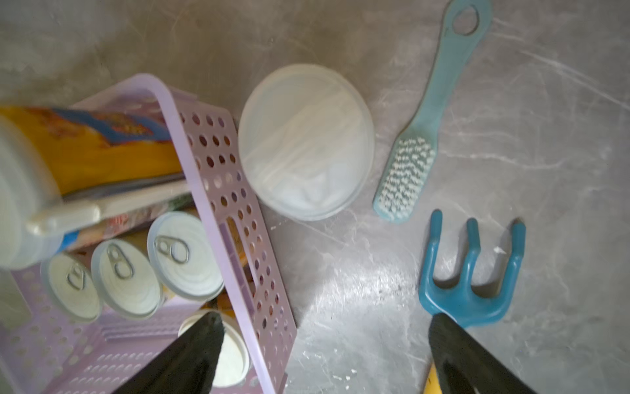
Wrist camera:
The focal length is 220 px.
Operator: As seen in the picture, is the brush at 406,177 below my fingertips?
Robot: No.
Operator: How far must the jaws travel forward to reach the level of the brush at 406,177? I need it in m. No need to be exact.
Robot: 0.11m.
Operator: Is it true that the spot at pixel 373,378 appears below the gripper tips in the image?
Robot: Yes.
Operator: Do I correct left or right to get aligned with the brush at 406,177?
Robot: My answer: right.
